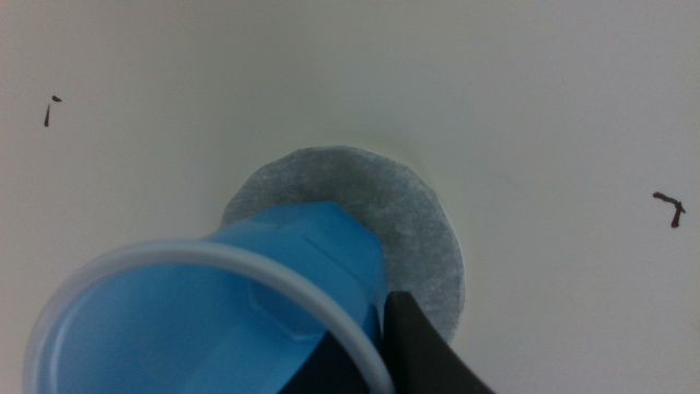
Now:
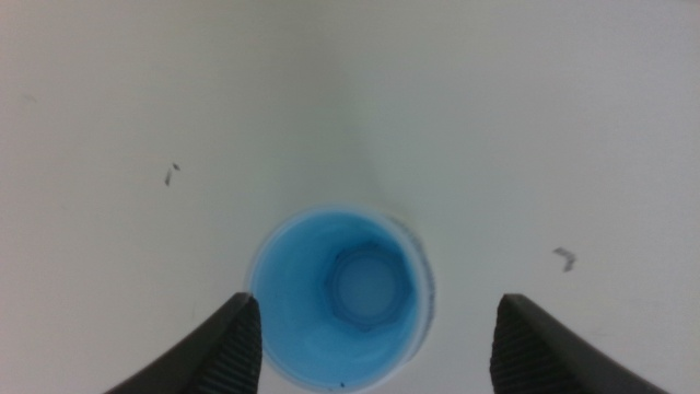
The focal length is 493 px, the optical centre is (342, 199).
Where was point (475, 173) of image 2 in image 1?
[517, 63]
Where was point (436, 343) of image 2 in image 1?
[462, 337]
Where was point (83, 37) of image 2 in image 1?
out of view
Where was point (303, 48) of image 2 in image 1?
out of view
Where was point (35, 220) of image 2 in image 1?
out of view
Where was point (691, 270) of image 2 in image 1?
out of view
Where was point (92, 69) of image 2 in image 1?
out of view
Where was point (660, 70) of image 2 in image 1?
out of view
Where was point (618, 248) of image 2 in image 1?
out of view
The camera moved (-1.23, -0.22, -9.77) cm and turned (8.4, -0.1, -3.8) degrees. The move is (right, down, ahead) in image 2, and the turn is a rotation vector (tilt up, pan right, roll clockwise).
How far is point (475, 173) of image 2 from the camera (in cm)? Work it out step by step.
In image 1: (517, 63)
Lens distortion: small
Without the rotation = (517, 63) rotated by (-8.4, 0.1, 3.8) degrees = (519, 150)
Shift in x = 519 - 475 = 44 px
Pixels from centre = 519 - 342 = 177 px
Depth = (focal length · move right - pixels from centre · move ahead) / shift = (493 · (-1.23) - 177 · (-9.77)) / 44 = (-606.39 - (-1729.29)) / 44 = 1122.9 / 44 = 25.5 cm
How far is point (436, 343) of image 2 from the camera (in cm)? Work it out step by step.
In image 1: (462, 337)
Lens distortion: small
Without the rotation = (462, 337) rotated by (-8.4, 0.1, 3.8) degrees = (457, 427)
Shift in y = 427 - 343 = 84 px
Pixels from centre = 427 - 199 = 228 px
Depth = (focal length · move down - pixels from centre · move ahead) / shift = (493 · (-0.22) - 228 · (-9.77)) / 84 = (-108.46 - (-2227.56)) / 84 = 2119.1 / 84 = 25.2 cm
